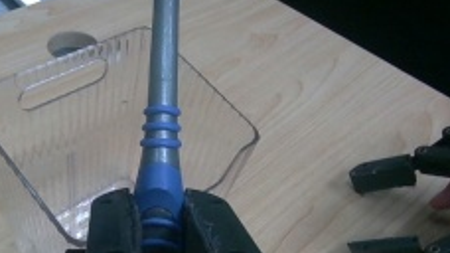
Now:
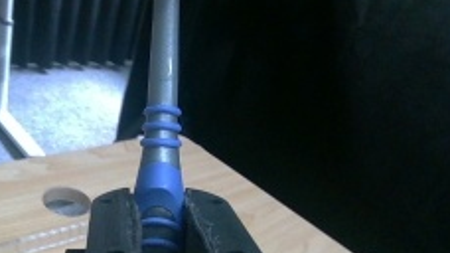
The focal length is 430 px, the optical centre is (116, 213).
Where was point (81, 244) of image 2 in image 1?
[84, 74]
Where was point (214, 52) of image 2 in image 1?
out of view
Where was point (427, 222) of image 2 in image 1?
out of view
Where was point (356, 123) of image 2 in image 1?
out of view
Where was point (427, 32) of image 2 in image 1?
out of view
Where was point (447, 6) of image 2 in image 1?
out of view
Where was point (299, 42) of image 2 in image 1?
out of view
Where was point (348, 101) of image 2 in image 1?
out of view
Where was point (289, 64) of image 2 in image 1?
out of view
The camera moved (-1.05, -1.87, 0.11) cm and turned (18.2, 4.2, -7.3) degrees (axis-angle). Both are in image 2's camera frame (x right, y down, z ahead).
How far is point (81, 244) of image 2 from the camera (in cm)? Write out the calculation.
Same point in image 1: (84, 74)
Lens distortion: small
Without the rotation = (84, 74) rotated by (-18.2, -4.2, 7.3) degrees = (63, 210)
Parallax in y = 210 - 244 = -34 px
Pixels from centre = 210 - 213 = -3 px
Depth = (focal length × move down - pixels from centre × move ahead) / parallax = (430 × (-1.87) - (-3) × 0.11) / (-34) = (-804.1 - (-0.33)) / (-34) = -803.77 / (-34) = 23.6 cm
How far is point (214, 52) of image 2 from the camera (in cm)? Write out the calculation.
Same point in image 1: out of view, so can't triangulate
Depth by eye ≈ 152.4 cm
